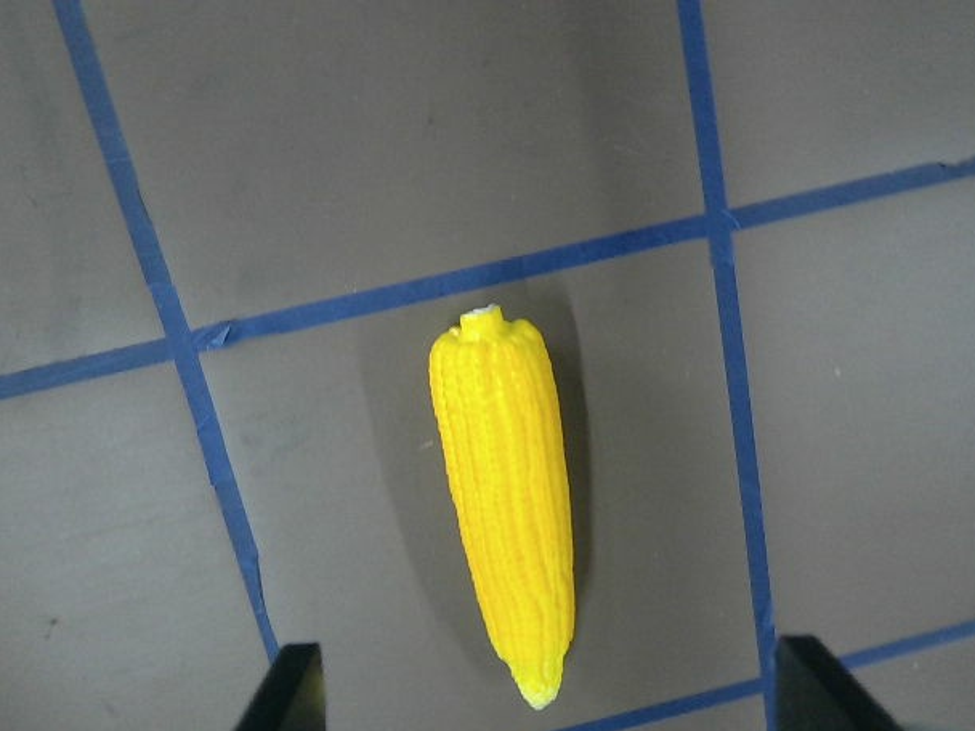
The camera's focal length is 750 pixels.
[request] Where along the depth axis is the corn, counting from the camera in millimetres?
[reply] 299 mm.
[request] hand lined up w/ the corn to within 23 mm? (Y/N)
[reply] Y.
